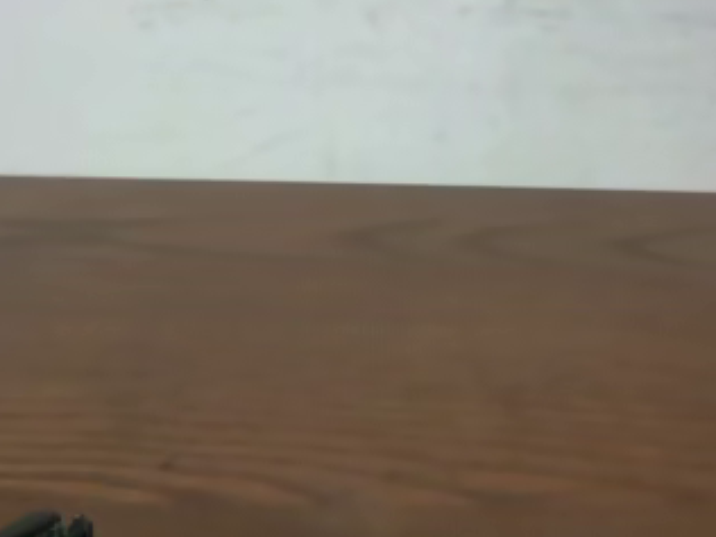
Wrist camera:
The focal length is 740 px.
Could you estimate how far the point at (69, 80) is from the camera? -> It's 0.597 m away.
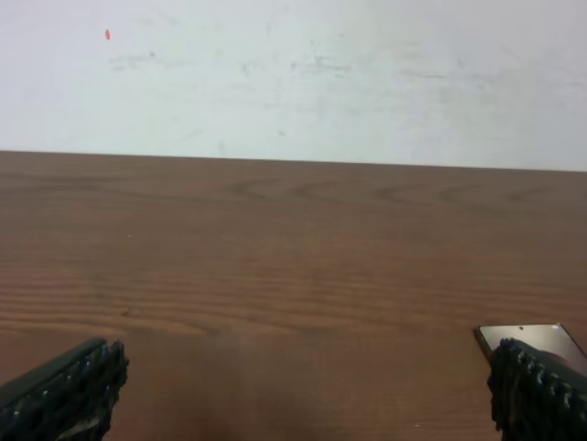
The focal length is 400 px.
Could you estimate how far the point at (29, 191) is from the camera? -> It's 0.490 m away.
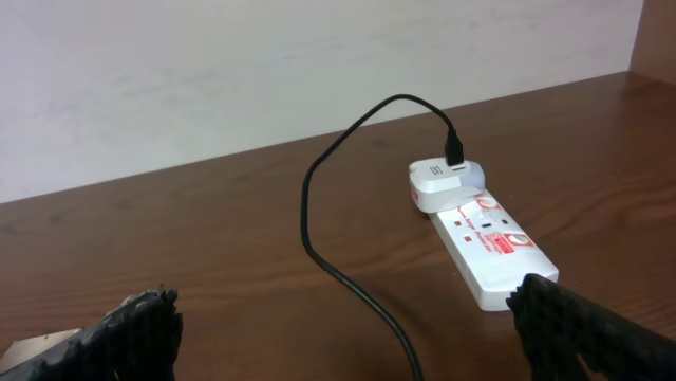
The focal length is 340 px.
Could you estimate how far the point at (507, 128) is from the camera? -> It's 0.503 m away.
